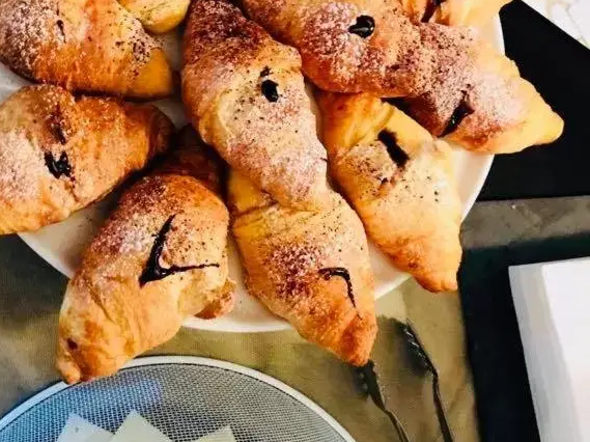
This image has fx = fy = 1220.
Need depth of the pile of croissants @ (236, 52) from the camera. In this image, the depth of the pile of croissants @ (236, 52) is roughly 0.615 metres.
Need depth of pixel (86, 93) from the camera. In this image, the depth of pixel (86, 93) is roughly 0.634 metres.
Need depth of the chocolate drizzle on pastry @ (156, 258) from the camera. In this image, the depth of the chocolate drizzle on pastry @ (156, 258) is roughly 0.585 metres.
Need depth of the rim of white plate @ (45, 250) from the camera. In this image, the depth of the rim of white plate @ (45, 250) is roughly 0.611 metres.
